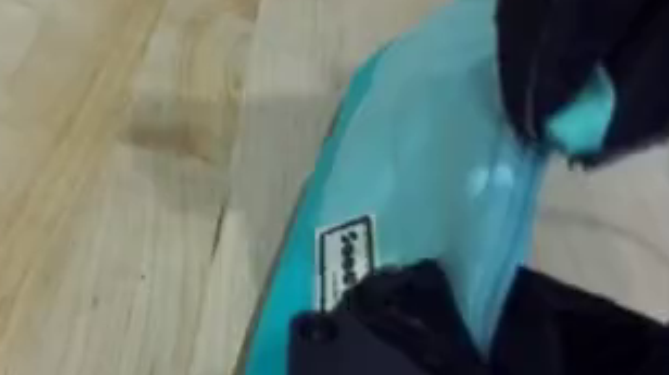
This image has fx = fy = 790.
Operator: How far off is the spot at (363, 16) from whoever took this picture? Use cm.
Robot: 44cm
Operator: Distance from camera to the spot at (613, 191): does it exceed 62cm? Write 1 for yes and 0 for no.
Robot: 0
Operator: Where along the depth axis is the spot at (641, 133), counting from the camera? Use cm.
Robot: 19cm
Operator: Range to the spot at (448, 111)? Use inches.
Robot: 8in
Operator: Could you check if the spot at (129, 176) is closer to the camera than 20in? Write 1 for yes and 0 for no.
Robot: 1
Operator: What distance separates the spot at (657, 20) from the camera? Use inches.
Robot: 7in
